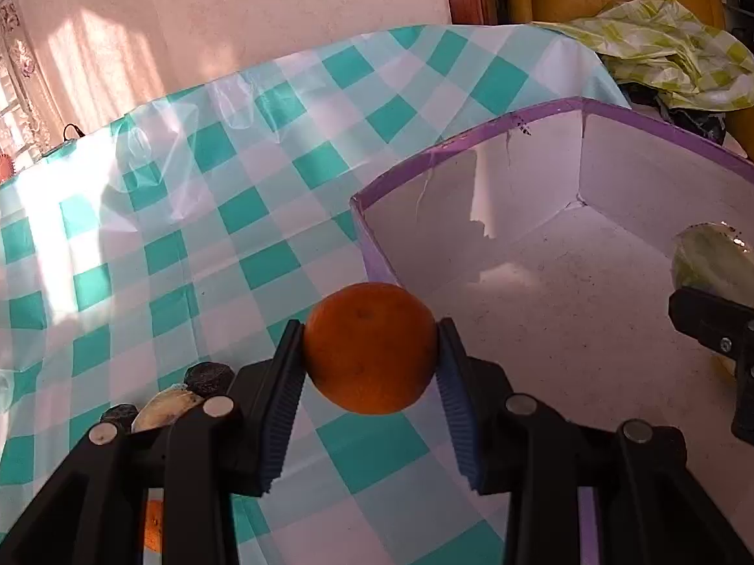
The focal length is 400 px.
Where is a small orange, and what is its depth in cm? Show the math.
Pixel: (372, 340)
Edge pixels: (303, 348), (436, 348)
Span in the image = 436 − 303 = 133 px
Physical span ≈ 3.7 cm
Distance = focal length × physical span / span in the image = 400 × 3.7 / 133 = 11.1 cm
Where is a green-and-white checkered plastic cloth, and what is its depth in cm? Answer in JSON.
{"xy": [170, 241], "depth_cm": 46.6}
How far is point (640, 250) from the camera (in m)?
0.305
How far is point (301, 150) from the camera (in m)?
0.516
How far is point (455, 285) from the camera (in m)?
0.324
